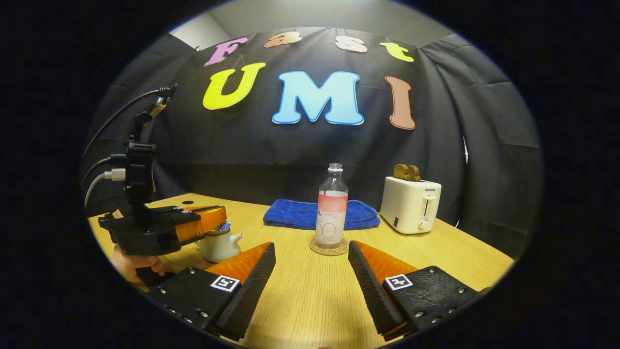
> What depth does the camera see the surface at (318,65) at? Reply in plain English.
About 0.534 metres from the camera.
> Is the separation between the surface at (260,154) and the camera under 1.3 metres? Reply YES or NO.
YES.
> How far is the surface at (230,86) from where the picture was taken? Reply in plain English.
0.540 metres.
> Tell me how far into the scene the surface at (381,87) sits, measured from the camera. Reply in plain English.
About 0.534 metres from the camera.
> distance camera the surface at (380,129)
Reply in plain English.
0.549 metres, roughly.
